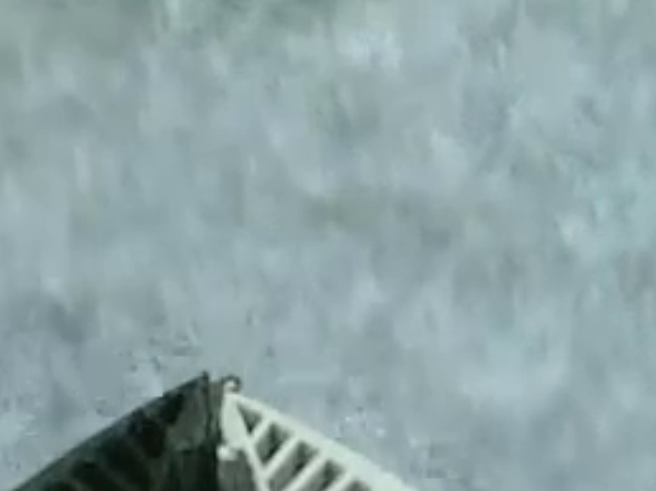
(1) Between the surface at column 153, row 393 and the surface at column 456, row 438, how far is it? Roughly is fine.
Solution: 38 millimeters
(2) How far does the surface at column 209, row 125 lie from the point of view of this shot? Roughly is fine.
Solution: 150 millimeters
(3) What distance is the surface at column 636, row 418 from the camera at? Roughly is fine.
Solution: 137 millimeters
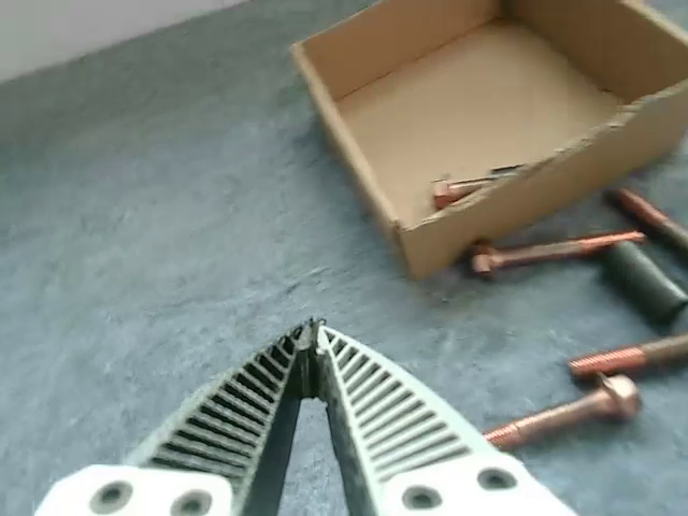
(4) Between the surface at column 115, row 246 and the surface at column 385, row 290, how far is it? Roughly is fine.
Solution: 186 millimeters
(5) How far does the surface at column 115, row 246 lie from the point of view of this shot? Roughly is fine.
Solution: 317 millimeters
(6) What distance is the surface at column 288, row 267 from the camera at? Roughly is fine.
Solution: 269 millimeters
